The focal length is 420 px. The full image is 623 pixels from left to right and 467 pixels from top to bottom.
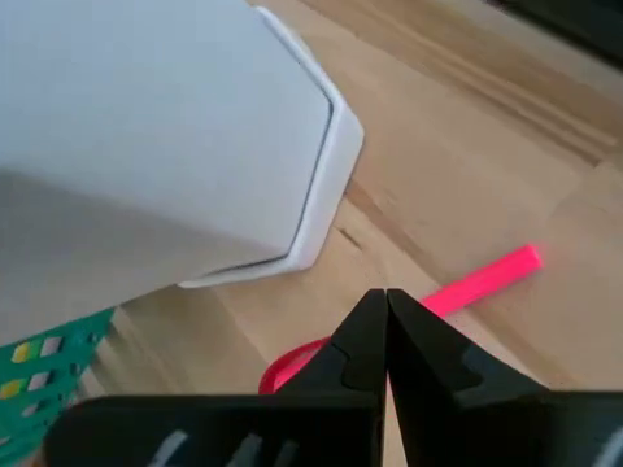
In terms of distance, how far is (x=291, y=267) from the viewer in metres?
0.176

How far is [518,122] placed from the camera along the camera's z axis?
0.486 ft

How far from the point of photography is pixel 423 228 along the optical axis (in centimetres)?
16.7

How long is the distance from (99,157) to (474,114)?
0.131 metres

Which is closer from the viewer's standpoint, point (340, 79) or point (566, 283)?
point (566, 283)

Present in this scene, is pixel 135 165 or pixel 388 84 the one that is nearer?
pixel 135 165

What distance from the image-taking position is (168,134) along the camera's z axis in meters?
0.093

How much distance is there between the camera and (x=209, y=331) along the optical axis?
0.233m

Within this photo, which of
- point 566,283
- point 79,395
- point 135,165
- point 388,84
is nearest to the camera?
point 135,165

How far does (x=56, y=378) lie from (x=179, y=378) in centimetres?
8.2

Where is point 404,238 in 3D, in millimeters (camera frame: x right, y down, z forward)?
(39, 2, 172)

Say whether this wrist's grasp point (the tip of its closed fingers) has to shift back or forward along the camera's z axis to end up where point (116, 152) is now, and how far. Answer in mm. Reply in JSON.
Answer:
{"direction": "back", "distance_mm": 24}

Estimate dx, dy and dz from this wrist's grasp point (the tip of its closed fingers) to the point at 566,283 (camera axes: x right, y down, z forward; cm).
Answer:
(6.7, -0.1, 2.9)

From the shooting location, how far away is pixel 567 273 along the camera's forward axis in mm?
137

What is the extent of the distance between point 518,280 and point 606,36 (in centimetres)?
8.4

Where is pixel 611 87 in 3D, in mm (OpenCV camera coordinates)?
(101, -49, 132)

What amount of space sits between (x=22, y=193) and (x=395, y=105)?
5.56 inches

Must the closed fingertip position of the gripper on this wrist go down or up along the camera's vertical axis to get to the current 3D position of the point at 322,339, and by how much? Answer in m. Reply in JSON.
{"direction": "down", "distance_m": 0.029}

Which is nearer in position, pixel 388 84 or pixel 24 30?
pixel 24 30

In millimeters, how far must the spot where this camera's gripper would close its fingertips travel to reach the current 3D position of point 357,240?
78

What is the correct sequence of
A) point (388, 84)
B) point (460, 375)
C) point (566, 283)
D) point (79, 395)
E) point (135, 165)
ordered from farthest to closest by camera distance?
point (79, 395) → point (388, 84) → point (566, 283) → point (135, 165) → point (460, 375)

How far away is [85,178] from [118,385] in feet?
0.774

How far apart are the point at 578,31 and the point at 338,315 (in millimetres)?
141

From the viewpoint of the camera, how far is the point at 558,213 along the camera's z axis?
0.139 meters

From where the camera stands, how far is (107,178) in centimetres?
8.3

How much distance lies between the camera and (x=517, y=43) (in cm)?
14.9

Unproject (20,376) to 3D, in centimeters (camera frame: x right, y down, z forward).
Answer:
(-15.3, 7.6, 23.5)
